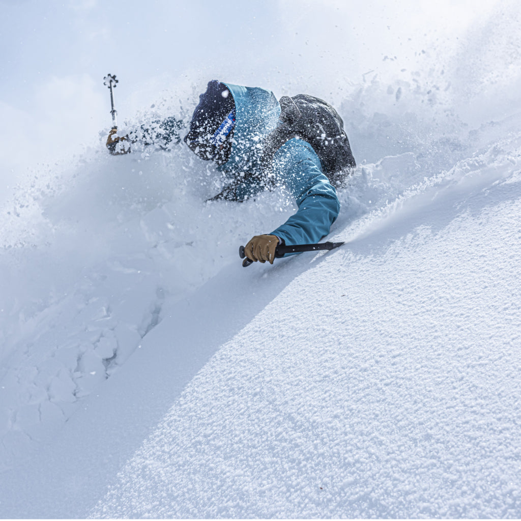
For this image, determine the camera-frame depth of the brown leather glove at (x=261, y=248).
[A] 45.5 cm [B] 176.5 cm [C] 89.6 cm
B
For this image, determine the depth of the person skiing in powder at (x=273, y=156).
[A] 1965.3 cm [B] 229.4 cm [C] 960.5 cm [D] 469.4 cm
B
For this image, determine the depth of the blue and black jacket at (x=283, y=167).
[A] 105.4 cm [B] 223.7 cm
B
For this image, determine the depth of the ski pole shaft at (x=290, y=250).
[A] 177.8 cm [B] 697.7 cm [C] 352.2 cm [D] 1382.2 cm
A
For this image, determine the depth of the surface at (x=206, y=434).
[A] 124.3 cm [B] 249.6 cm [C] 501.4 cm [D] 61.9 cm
A
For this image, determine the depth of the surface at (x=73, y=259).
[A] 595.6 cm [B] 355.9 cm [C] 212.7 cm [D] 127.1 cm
C
